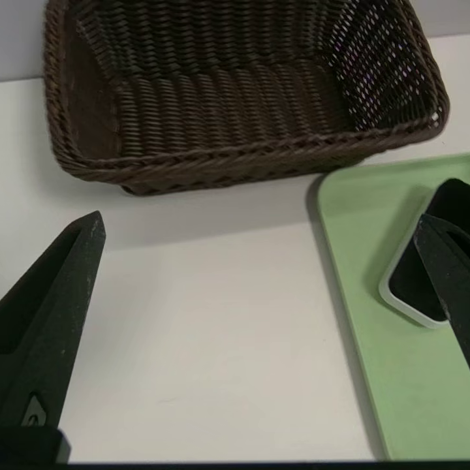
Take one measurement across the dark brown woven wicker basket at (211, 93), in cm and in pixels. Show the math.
True size ≈ 29.9 cm
Edge pixels: (46, 97), (446, 97)
Size in pixels = 446 - 46 = 400 px
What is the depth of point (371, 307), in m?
0.354
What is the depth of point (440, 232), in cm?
11.0
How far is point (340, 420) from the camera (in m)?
0.319
